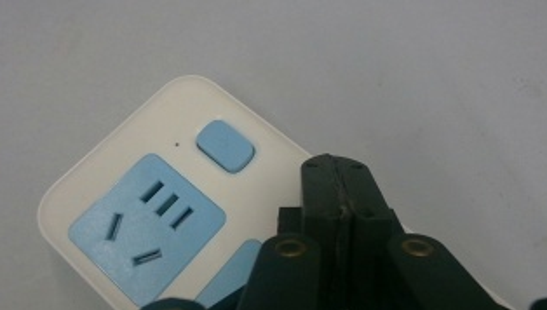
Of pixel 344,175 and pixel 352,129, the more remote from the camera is pixel 352,129.
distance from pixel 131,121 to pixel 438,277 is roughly 10.2cm
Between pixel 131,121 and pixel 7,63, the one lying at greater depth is pixel 7,63.
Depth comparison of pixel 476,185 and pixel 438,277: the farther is pixel 476,185.
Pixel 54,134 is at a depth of 15.6cm.
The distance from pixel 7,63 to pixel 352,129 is 15.0cm.
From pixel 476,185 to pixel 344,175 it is 7.9cm.
